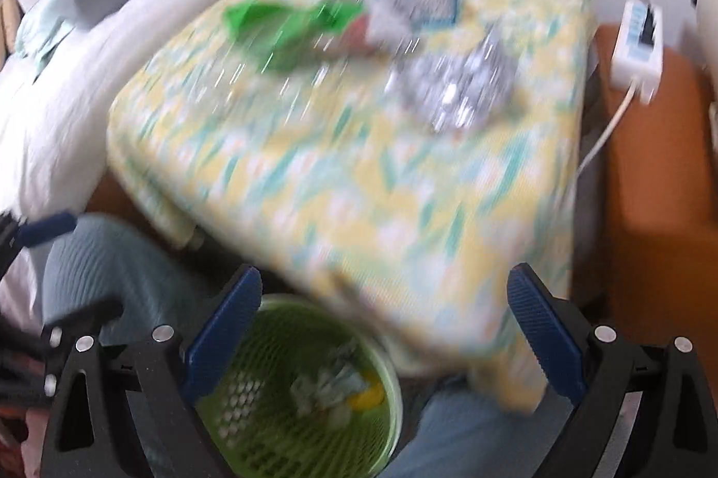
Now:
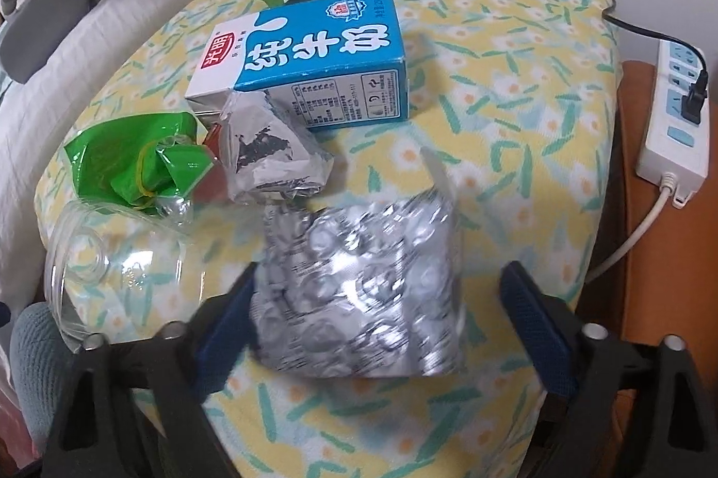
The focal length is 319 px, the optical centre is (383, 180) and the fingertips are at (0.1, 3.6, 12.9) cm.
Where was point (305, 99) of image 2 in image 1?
[401, 3]
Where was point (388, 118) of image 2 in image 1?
[446, 18]
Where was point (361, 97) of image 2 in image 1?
[433, 3]
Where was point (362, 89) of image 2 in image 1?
out of view
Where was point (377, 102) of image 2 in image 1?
[441, 8]
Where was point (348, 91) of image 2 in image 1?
out of view
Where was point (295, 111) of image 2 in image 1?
[394, 9]
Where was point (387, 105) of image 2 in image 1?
[447, 11]
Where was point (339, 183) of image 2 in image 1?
[423, 47]
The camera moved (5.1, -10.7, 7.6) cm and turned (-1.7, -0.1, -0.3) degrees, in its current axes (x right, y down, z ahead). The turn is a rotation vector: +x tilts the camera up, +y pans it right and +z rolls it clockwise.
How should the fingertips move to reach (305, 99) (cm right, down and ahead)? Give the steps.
Same point in image 1: (401, 3)
Lens distortion: too large to triangulate
Depth by eye ≈ 13.7 cm
Right of the camera ≈ -3.5 cm
Down from the camera ≈ -3.7 cm
Offset = (right, down, depth) - fingertips = (-3.5, -3.7, 13.7) - (0.1, 3.6, 12.9) = (-3.6, -7.3, 0.8) cm
Between the fingers? no
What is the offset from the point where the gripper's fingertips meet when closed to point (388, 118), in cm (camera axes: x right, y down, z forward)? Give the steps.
Same point in image 1: (446, 18)
Lens distortion: too large to triangulate
Depth by eye ≈ 15.5 cm
Right of the camera = (x - centre x) · depth / focal length = (388 - 383) · 15.5 / 319 = 0.2 cm
Down from the camera = (y - centre y) · depth / focal length = (118 - 180) · 15.5 / 319 = -3.0 cm
Offset = (right, down, depth) - fingertips = (0.2, -3.0, 15.5) - (0.1, 3.6, 12.9) = (0.1, -6.6, 2.6) cm
Between the fingers? no
